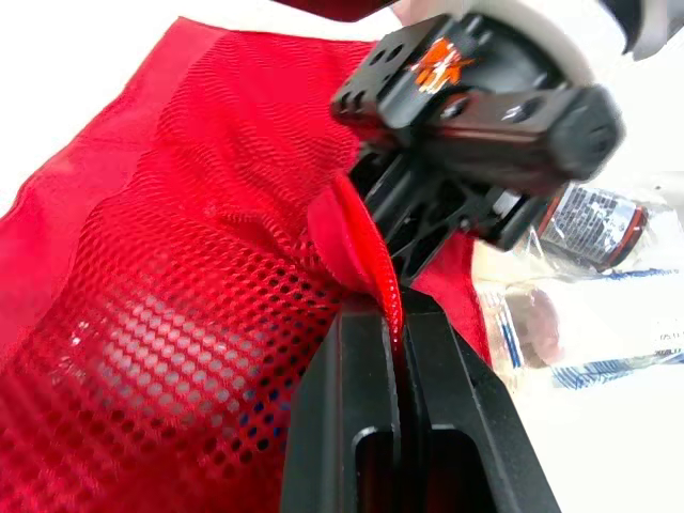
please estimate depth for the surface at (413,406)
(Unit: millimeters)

61 millimeters

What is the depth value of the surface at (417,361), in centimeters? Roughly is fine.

6 centimeters

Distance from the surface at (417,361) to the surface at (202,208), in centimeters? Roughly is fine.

11 centimeters

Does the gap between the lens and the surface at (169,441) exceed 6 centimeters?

Yes

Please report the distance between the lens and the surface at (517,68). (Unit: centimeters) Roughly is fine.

10 centimeters

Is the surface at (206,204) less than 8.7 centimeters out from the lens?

No

